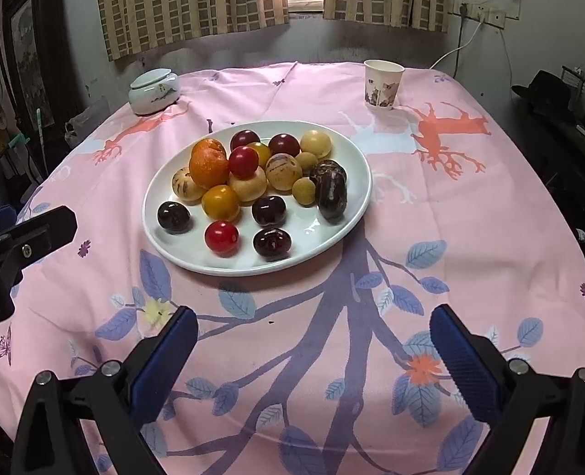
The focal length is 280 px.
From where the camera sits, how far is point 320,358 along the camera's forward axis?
7.79 inches

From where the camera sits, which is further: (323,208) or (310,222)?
(310,222)

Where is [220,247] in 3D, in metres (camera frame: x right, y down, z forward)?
(-0.065, 0.009, 0.252)

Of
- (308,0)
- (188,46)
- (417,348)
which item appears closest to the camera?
(417,348)

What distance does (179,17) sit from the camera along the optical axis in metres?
0.866

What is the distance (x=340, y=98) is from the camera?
0.492 metres

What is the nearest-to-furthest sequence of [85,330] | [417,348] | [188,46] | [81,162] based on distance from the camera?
[417,348] → [85,330] → [81,162] → [188,46]

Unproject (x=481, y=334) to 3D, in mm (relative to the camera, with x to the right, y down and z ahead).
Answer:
(152, 81, 182)

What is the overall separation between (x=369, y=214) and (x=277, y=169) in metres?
0.106

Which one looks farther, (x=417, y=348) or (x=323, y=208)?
(x=323, y=208)

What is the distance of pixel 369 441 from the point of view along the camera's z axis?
149 millimetres

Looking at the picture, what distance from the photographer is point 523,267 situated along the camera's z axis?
0.680 ft

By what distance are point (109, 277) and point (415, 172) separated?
1.251 feet

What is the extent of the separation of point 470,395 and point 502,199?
11.59 inches

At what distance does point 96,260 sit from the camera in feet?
0.918

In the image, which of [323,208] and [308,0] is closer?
[323,208]

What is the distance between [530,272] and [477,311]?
3.26 inches

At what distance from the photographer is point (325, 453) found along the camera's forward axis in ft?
0.487

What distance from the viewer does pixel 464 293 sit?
21.2 centimetres

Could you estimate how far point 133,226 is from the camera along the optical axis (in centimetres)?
30.3

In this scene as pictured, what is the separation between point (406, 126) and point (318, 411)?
403 millimetres

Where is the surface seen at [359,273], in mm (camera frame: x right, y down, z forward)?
(59, 32, 244)

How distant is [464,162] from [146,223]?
15.85 inches
